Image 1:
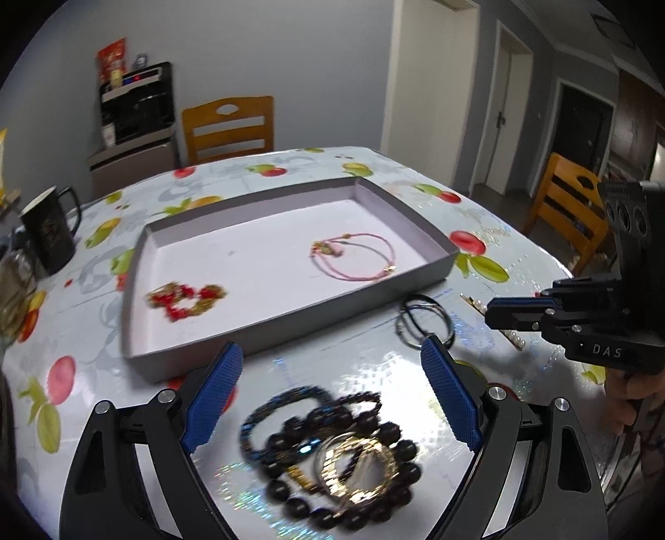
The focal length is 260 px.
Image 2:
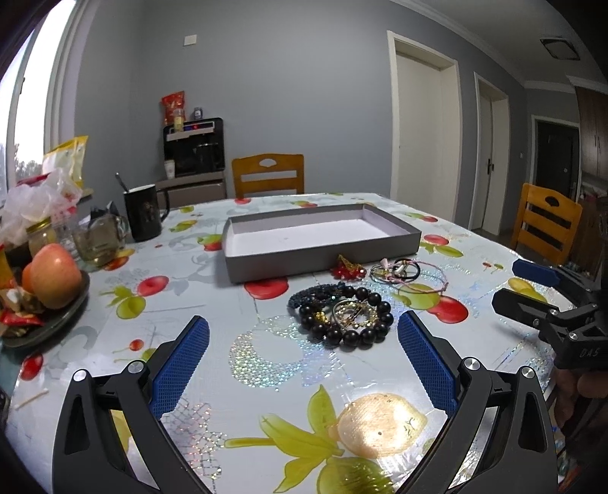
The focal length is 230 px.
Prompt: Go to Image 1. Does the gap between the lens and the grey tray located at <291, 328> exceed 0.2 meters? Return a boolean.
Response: false

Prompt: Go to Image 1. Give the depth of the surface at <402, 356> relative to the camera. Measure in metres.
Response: 0.179 meters

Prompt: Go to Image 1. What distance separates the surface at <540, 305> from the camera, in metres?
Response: 0.128 meters

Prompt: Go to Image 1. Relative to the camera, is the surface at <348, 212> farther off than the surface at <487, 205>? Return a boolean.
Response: false

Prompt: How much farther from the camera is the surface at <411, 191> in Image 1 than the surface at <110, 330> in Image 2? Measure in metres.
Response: 0.233 meters

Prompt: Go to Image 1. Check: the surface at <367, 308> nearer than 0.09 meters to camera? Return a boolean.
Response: false

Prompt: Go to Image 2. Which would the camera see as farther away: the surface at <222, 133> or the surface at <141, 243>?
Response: the surface at <222, 133>

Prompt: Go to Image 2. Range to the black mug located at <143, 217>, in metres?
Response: 0.416 meters

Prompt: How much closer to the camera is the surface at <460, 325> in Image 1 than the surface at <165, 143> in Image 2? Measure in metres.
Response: 0.961 meters

